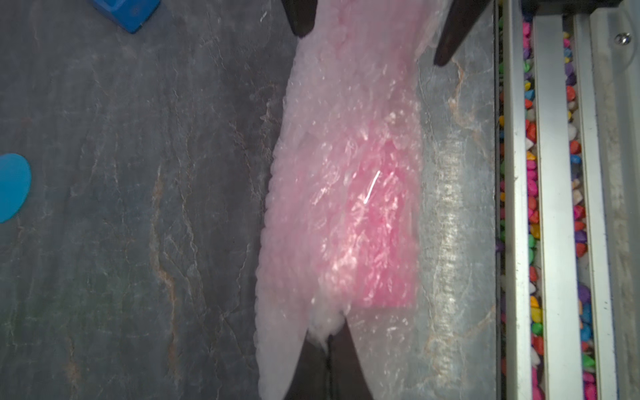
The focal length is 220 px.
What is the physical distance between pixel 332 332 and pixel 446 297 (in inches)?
4.86

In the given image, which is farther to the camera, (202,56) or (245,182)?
(202,56)

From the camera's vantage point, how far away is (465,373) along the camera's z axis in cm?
15.3

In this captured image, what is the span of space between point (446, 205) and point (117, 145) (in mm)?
320

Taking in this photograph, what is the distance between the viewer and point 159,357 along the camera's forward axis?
0.620 feet

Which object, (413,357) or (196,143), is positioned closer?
(413,357)

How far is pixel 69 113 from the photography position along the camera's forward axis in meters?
0.252

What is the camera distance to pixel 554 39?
0.185 meters

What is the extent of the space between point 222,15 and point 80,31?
187 mm

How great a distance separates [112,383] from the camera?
192 mm

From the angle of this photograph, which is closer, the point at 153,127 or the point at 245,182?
the point at 245,182

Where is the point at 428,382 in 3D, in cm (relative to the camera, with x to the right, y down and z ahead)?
(7.4, 12.1, 15.6)

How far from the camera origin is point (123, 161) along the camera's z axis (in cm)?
22.9

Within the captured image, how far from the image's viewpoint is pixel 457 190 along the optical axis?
174 millimetres

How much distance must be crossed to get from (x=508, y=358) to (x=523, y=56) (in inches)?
8.79

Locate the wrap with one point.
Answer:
[377, 225]

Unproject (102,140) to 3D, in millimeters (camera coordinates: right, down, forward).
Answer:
(-233, -56, 238)

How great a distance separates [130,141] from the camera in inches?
9.13
